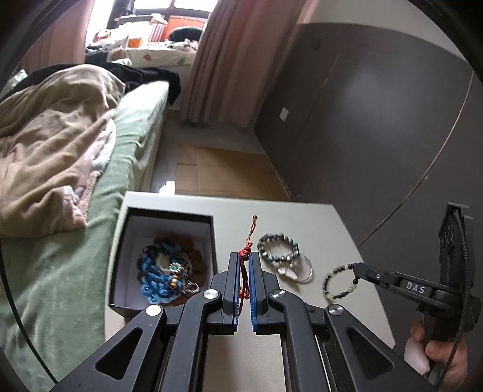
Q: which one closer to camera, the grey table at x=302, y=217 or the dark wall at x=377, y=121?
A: grey table
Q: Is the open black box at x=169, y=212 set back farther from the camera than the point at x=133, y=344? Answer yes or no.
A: Yes.
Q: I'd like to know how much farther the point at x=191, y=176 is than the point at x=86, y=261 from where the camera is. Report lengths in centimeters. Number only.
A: 83.2
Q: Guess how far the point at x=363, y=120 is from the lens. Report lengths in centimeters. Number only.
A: 61.6
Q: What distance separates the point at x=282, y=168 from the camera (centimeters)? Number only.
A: 122.2
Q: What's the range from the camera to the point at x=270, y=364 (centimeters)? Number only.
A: 16.1
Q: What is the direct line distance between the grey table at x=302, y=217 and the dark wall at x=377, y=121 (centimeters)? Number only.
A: 60.8
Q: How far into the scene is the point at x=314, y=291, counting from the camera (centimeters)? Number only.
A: 24.9
